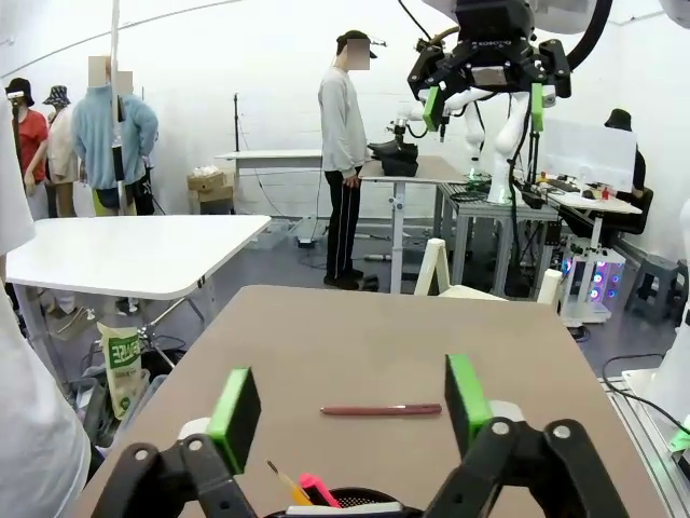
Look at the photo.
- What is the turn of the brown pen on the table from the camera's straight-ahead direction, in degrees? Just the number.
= 89
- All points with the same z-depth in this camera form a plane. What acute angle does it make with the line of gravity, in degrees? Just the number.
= 22
